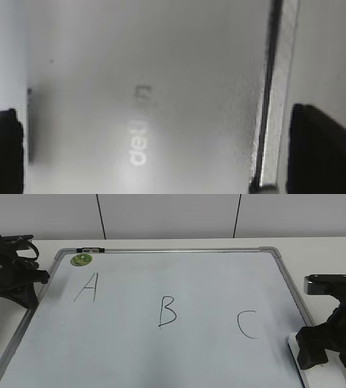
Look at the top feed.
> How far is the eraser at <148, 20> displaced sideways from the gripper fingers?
left by 1 mm
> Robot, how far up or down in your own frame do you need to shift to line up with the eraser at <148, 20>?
up by 29 mm
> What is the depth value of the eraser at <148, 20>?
119 mm
